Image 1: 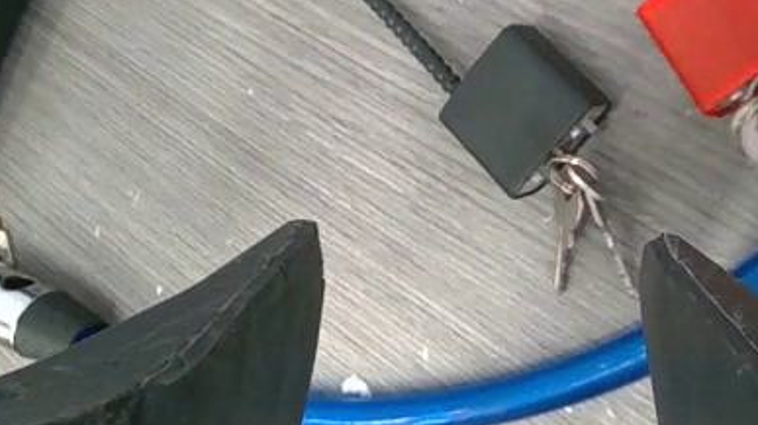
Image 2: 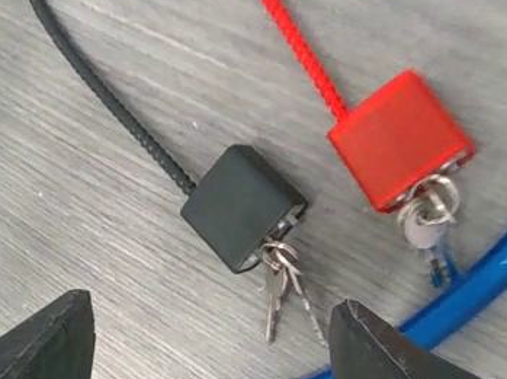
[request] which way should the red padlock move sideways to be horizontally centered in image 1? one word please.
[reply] Left
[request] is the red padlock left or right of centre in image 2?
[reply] Right
